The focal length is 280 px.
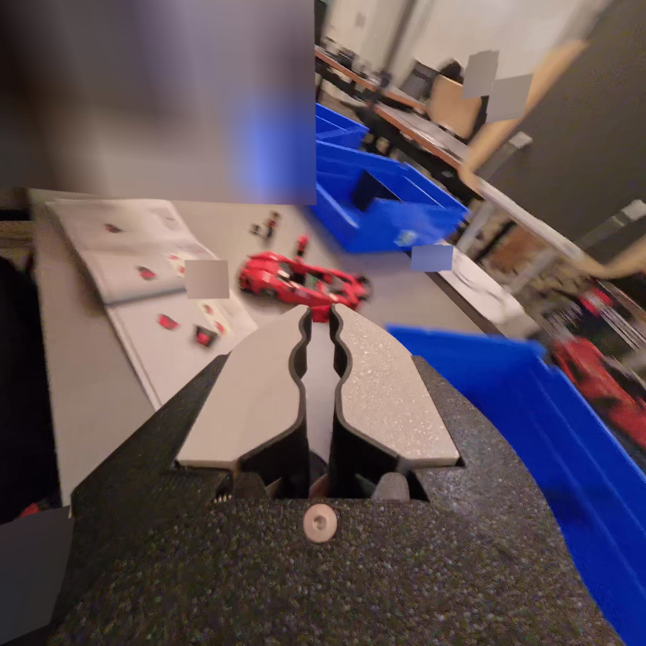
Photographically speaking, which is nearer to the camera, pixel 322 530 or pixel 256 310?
pixel 322 530

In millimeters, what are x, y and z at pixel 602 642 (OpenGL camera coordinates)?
(40, -46, -40)

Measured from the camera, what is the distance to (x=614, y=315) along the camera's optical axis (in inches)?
16.42

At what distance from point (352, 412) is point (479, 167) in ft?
2.078

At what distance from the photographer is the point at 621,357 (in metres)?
0.398

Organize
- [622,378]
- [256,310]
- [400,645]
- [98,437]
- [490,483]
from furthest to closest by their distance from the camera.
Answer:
[622,378], [256,310], [98,437], [490,483], [400,645]

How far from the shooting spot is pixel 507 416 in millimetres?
342

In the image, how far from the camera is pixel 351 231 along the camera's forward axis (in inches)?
18.51

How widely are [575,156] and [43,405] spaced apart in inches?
29.66

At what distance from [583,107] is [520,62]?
15.408 ft

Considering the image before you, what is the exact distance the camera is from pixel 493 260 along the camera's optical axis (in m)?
2.557

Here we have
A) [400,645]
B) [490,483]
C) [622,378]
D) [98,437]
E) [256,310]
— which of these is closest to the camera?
[400,645]

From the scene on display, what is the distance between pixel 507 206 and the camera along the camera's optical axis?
0.497 metres

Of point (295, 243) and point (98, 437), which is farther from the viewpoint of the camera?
point (295, 243)

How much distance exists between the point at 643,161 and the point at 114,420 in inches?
27.74

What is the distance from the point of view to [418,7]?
13.074ft

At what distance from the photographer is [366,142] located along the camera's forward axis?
103.82 inches

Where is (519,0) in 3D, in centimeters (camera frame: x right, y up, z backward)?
(228.7, 376.0, -334.0)

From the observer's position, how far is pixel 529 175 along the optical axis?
0.484 metres

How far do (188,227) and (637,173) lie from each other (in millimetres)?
641

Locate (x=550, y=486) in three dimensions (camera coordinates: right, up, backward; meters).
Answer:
(0.237, -0.170, -0.290)

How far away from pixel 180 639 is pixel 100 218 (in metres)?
0.444
